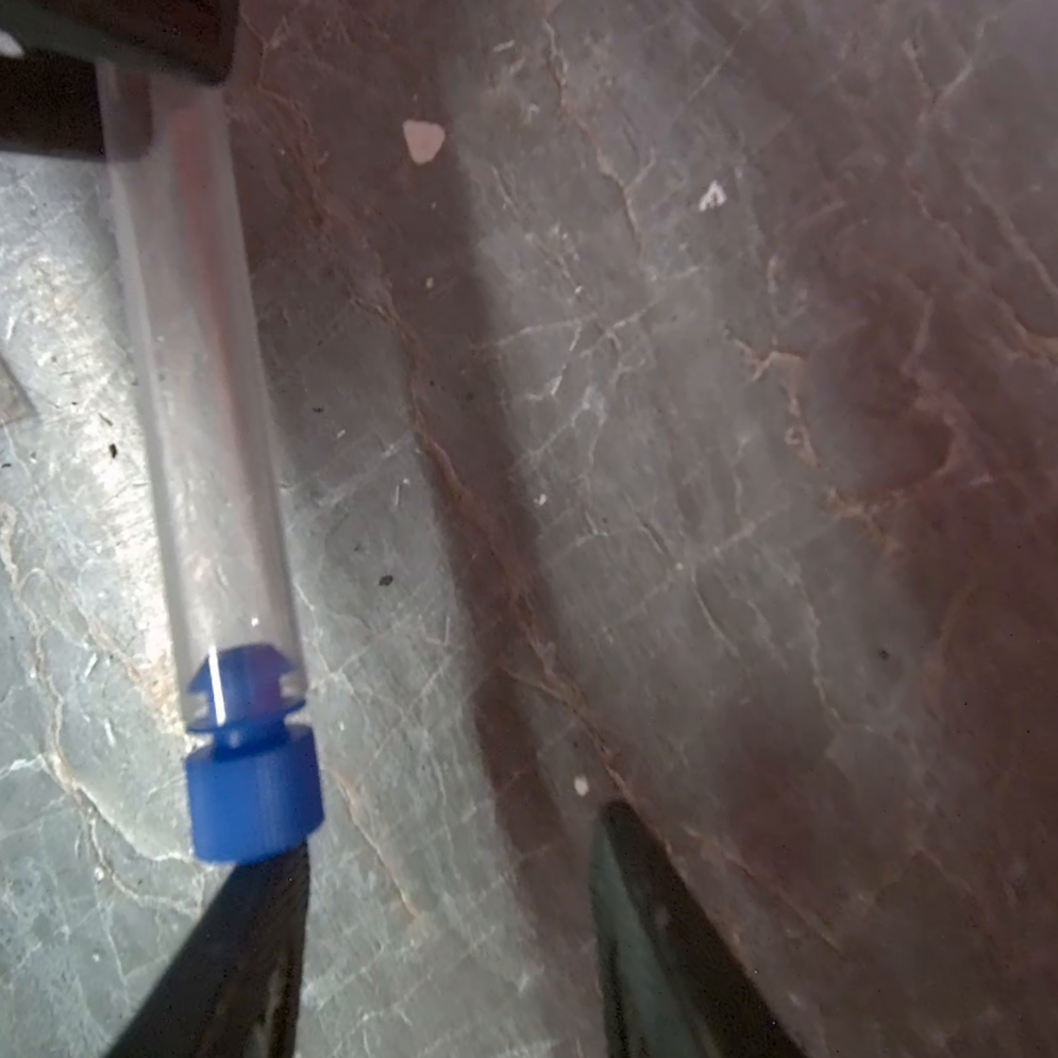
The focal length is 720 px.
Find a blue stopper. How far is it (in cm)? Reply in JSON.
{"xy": [253, 795], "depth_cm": 8.2}
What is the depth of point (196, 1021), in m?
0.062
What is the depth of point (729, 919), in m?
0.141
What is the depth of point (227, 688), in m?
0.086
